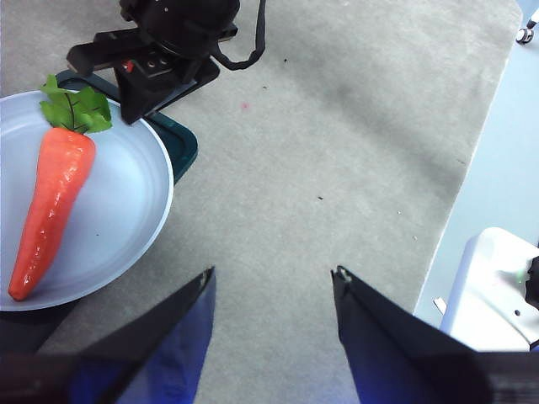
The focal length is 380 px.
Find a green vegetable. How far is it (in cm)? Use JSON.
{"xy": [81, 111], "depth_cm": 32.9}
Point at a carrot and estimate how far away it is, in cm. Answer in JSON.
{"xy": [66, 151], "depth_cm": 31.0}
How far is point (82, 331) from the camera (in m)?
0.295
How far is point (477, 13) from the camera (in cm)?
59.8
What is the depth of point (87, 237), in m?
0.320
